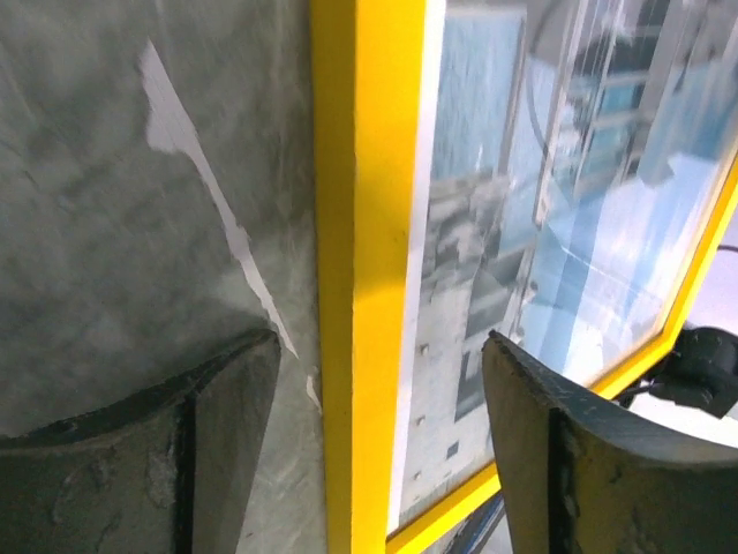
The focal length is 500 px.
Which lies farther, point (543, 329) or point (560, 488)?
point (543, 329)

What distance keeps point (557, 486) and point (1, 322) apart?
0.103 meters

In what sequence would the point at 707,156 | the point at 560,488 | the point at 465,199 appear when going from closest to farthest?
1. the point at 560,488
2. the point at 465,199
3. the point at 707,156

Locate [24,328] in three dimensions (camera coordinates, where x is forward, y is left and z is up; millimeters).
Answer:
(100, 67, -10)

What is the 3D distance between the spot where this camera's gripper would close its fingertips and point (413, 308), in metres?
0.035

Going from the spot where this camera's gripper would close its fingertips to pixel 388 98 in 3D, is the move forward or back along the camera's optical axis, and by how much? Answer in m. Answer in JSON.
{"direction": "back", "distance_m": 0.027}

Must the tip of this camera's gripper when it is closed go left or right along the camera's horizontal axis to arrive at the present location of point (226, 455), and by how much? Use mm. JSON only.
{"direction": "left", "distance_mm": 33}

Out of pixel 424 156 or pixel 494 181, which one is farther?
pixel 494 181

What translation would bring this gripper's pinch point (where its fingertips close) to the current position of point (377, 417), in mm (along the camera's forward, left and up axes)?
(35, -1, -33)

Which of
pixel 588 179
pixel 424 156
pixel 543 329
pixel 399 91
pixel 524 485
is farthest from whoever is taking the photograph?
pixel 543 329

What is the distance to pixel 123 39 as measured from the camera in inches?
3.65

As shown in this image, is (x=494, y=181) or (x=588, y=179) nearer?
(x=494, y=181)

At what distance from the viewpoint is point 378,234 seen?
5.55 inches

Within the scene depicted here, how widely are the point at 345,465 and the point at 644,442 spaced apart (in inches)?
5.62

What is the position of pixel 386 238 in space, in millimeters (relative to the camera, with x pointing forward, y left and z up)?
(144, -5, 11)

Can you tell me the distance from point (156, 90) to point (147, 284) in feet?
0.138

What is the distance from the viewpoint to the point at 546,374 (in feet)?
0.343

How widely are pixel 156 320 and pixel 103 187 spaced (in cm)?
3.5

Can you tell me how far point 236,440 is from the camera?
116 millimetres

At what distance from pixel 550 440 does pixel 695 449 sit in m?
0.024

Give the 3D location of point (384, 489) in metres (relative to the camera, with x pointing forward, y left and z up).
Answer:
(0.212, -0.007, -0.091)

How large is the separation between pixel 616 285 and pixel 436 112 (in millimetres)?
214

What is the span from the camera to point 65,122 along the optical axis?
0.091 meters

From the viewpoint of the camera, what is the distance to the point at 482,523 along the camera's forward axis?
0.477 metres

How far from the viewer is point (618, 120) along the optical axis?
216mm

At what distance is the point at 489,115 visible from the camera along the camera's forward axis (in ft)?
0.530

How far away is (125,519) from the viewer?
0.069 m
